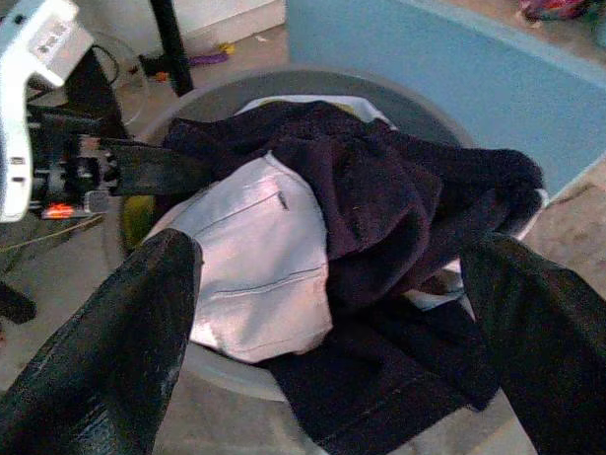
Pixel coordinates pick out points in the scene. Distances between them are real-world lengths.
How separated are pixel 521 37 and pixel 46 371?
41.8cm

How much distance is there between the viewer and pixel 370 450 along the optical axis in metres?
0.171

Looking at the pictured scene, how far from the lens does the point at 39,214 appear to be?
21.7cm

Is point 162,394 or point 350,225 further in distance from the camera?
point 350,225

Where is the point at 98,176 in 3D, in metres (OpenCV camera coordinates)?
(-0.114, -0.029, 0.222)

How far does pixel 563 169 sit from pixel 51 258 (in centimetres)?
105.5

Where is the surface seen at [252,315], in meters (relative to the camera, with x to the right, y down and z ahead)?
(-0.028, 0.049, 0.224)

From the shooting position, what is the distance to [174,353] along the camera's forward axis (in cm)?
8.4

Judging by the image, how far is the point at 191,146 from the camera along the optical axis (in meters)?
0.309

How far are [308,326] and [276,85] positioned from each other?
0.298 meters

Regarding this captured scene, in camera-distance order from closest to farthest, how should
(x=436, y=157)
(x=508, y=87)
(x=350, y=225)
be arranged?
(x=350, y=225) < (x=436, y=157) < (x=508, y=87)

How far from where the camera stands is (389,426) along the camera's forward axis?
0.174 meters

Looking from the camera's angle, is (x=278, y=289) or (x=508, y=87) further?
(x=508, y=87)

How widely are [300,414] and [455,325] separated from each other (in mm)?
112

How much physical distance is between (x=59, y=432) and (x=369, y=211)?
18.0 centimetres

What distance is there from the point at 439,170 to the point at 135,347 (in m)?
0.248

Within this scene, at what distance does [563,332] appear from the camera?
0.067m

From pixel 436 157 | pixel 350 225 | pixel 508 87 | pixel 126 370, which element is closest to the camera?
pixel 126 370

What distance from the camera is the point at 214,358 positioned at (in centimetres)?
23.2

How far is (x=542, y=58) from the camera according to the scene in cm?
33.5

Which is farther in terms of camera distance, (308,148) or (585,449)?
(308,148)

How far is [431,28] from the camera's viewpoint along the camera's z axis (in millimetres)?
380

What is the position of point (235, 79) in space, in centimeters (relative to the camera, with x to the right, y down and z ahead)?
(-7.2, -15.7, 42.4)
